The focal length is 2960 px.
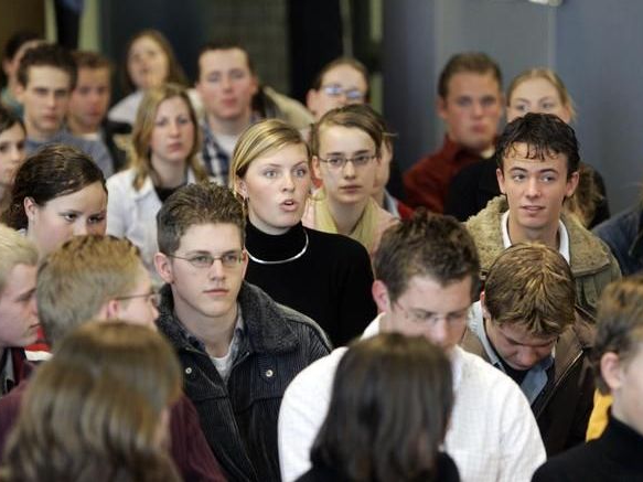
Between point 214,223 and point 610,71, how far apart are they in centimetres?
505

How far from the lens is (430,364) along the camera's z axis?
19.8ft

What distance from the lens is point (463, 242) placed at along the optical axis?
24.2ft

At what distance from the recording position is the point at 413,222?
7.50 meters

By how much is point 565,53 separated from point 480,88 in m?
0.54

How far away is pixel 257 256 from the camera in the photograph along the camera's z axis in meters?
9.60

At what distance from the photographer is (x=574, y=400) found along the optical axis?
8.40m

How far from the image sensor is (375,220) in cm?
1085

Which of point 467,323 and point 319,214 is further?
point 319,214

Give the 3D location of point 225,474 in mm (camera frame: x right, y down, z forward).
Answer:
(-265, 645, 8178)

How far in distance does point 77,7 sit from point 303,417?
13.3 metres

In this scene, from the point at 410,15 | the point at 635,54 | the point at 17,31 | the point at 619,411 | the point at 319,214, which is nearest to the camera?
the point at 619,411

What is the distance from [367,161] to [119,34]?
11145 millimetres

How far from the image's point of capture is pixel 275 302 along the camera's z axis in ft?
28.7

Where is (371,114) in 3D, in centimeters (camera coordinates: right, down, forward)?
(18, -47, 1097)

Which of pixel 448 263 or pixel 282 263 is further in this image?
pixel 282 263

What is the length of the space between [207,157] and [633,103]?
215 cm

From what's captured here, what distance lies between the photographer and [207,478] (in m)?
7.06

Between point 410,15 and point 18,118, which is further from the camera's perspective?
point 410,15

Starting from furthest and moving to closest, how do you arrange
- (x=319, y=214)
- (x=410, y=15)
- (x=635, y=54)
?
1. (x=410, y=15)
2. (x=635, y=54)
3. (x=319, y=214)

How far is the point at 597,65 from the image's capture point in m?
13.2

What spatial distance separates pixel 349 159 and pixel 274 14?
1420 cm

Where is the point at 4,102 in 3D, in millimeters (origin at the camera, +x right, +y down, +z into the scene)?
(-1764, -774, 16503)
